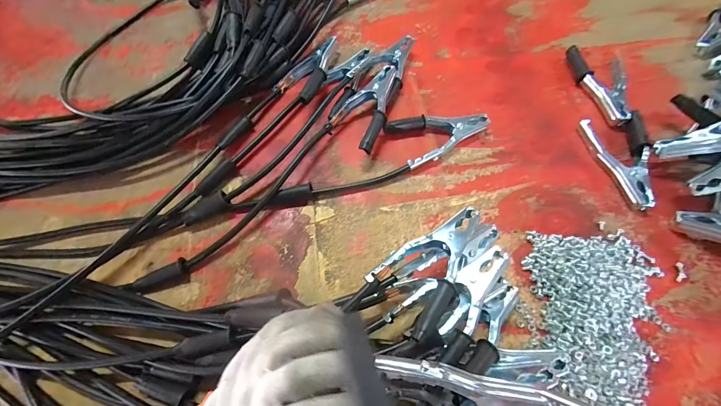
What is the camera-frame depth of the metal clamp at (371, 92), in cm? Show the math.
Edge pixels: (393, 65), (367, 153)
True size parallel to the image plane ≈ 13.5 cm
Size in the image = √((393 − 367)² + (153 − 65)²) = 92 px
Focal length ≈ 320 px
Depth = focal length × true size / size in the image = 320 × 13.5 / 92 = 47.0 cm
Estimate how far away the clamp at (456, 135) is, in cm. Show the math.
Edge pixels: (384, 131), (490, 121)
True size parallel to the image plane ≈ 15.2 cm
Size in the image = √((490 − 384)² + (131 − 121)²) = 106 px
Depth = focal length × true size / size in the image = 320 × 15.2 / 106 = 45.9 cm
